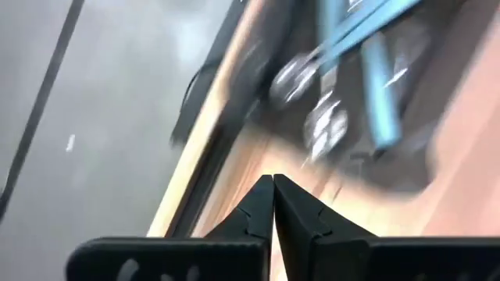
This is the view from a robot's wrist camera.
In the photo, the light blue handle at <377, 72> is found to the right of the gripper.
The gripper, to aim squarely at the light blue handle at <377, 72>, must move in the image up.
Only counting the approach direction, the light blue handle at <377, 72> is forward of the fingertip plane by 4.4in.
